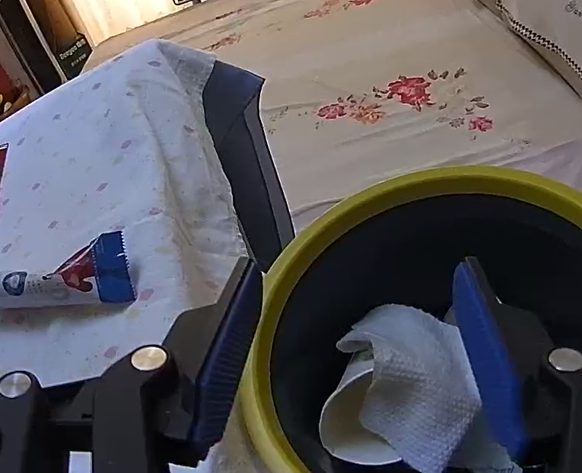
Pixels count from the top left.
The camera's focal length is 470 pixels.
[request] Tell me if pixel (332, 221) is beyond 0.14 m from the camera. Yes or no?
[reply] Yes.
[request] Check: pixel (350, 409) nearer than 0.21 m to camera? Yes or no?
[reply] No.
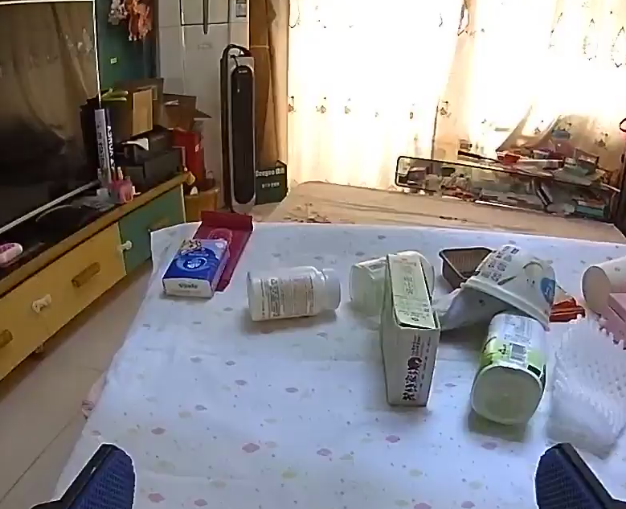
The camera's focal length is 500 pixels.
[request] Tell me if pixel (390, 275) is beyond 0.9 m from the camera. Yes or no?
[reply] No.
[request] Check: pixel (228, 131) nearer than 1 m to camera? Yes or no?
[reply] No.
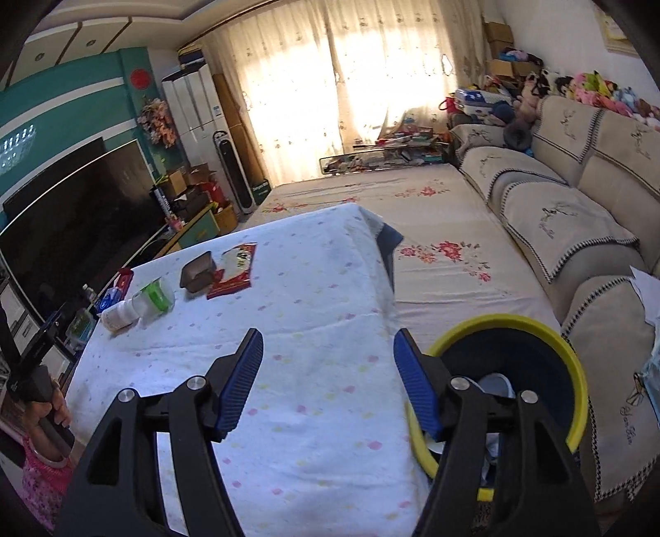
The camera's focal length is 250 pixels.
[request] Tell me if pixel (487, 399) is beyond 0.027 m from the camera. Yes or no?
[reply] Yes.
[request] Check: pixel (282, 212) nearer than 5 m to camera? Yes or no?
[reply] Yes.
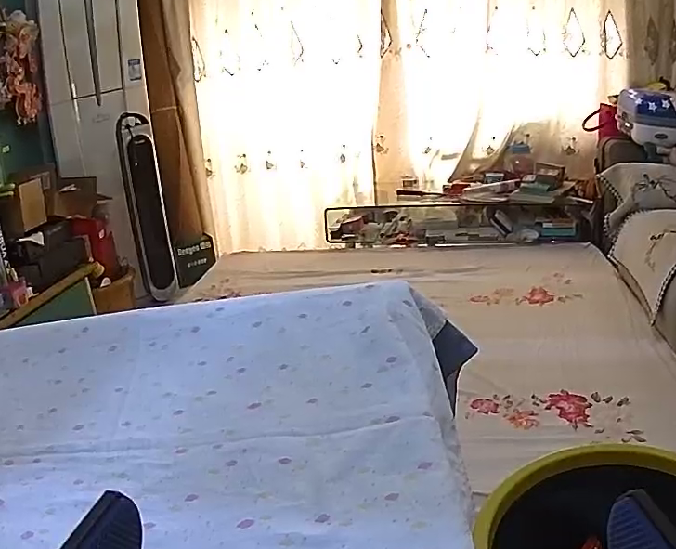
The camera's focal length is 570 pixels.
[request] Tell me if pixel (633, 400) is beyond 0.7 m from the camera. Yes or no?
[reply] Yes.
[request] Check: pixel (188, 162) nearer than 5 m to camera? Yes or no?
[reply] Yes.
